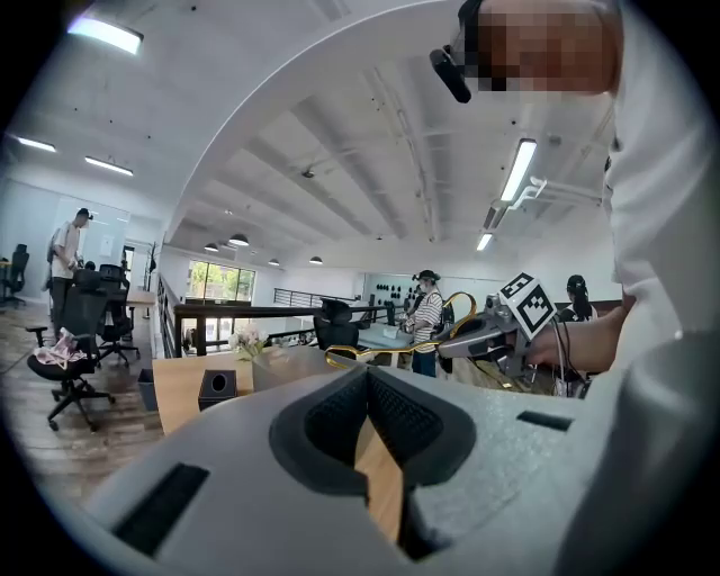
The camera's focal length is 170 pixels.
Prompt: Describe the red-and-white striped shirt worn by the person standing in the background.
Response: The striped shirt is black and white, not red and white.

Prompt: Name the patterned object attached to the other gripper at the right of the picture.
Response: A black-and-white fiducial marker cube

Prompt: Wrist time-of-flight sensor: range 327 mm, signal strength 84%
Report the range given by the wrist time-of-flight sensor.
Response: The wrist time-of-flight sensor reads a range of 327 mm.

Prompt: Compute the depth of the container at (x=281, y=366) in camera coordinates. Give it in m.
Response: 0.5

Prompt: Is point (x=294, y=275) nearer to the camera than point (x=371, y=203), or the other way round?
Response: point (x=371, y=203)

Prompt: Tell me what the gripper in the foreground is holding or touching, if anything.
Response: It appears to be touching a thin yellow frame, like that of a pair of glasses, at the tips of its jaws.

